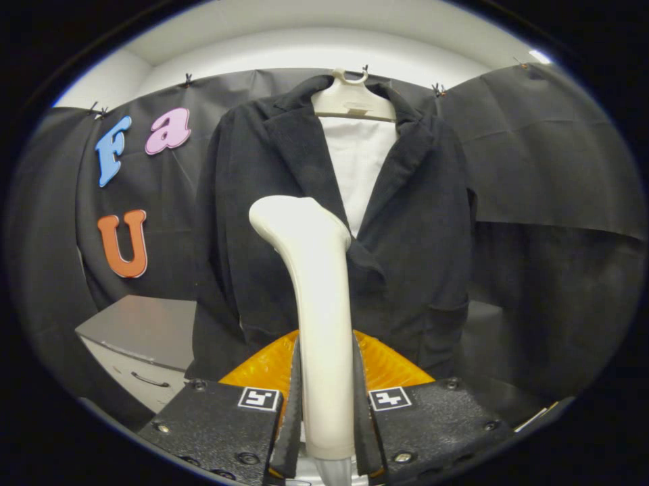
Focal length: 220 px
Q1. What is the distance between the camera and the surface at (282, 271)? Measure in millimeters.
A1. Approximately 241 millimeters

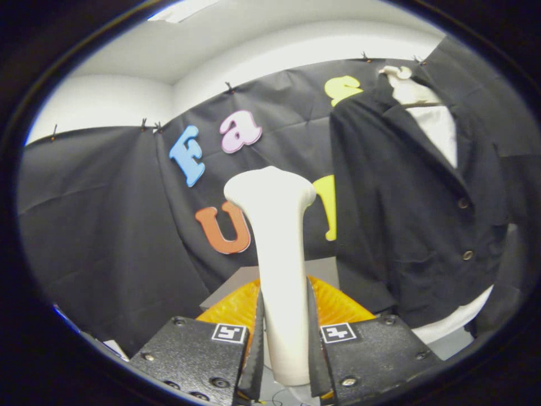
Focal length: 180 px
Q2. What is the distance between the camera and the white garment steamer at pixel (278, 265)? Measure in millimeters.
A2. Approximately 119 millimeters

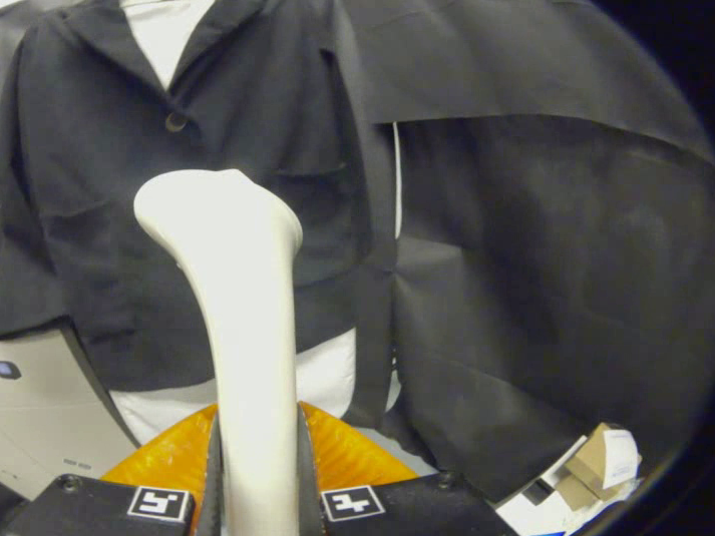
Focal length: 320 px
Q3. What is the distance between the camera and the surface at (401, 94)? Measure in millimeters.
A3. Approximately 768 millimeters

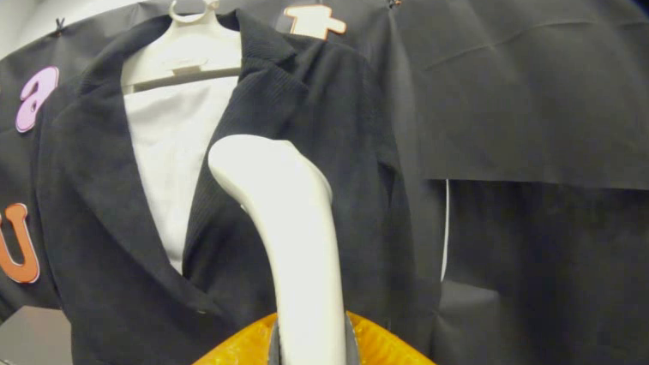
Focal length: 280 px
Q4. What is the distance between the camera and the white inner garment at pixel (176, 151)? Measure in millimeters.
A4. Approximately 217 millimeters

